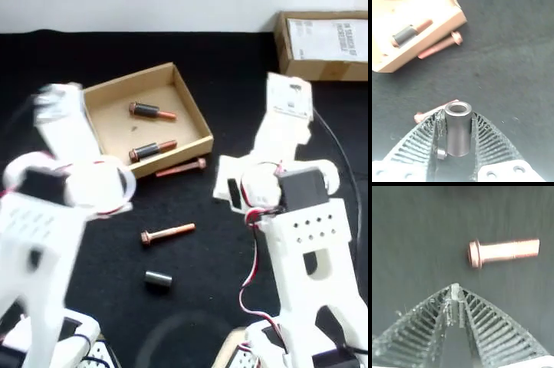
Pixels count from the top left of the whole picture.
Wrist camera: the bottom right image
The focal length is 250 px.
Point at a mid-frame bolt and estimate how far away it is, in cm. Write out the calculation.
Position in the image: (504, 251)
Endpoints: (468, 254), (538, 251)
Size in the image = sqrt((538 - 468)^2 + (254 - 251)^2) = 70 px
Actual size ≈ 6.9 cm
Depth = focal length * actual size / size in the image = 250 * 6.9 / 70 = 24.6 cm
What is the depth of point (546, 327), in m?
0.268
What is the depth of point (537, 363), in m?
0.078
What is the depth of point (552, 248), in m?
0.246
